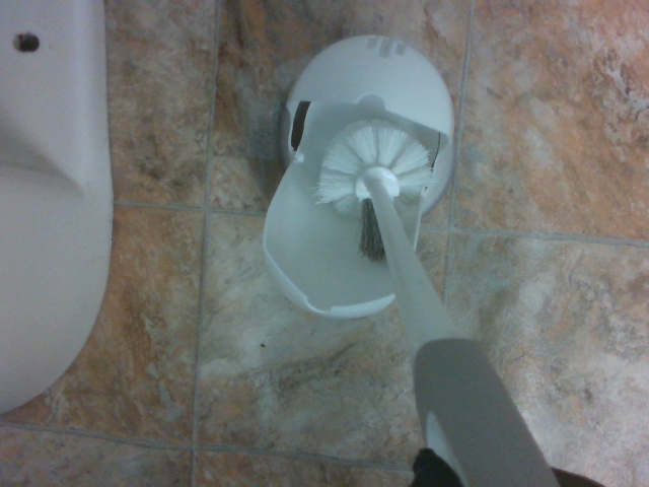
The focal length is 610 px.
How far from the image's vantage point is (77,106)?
472 mm

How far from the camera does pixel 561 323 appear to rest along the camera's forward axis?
47.7 centimetres

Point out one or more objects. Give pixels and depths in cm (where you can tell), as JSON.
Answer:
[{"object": "brush handle", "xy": [455, 396]}, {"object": "small white brush holder", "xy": [380, 76], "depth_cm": 30.2}, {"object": "toilet brush", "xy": [370, 167]}]

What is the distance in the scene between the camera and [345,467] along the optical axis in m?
0.501

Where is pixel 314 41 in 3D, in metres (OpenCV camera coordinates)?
(-0.009, -0.152, 0.475)

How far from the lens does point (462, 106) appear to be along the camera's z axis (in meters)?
0.471

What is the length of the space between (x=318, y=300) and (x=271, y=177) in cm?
18.0

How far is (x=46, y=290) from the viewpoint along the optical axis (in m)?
0.444

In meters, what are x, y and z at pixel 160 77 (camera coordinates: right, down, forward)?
(-0.129, -0.126, 0.485)

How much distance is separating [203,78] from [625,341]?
1.258ft

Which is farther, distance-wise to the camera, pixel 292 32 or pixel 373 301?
pixel 292 32

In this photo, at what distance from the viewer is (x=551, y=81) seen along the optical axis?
0.463 meters

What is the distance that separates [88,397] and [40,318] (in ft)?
0.317

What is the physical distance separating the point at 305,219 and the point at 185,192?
0.155 m

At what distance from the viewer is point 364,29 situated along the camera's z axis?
472mm

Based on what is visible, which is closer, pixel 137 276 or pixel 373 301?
pixel 373 301

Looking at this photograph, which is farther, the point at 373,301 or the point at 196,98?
the point at 196,98

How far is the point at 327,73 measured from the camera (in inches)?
12.21
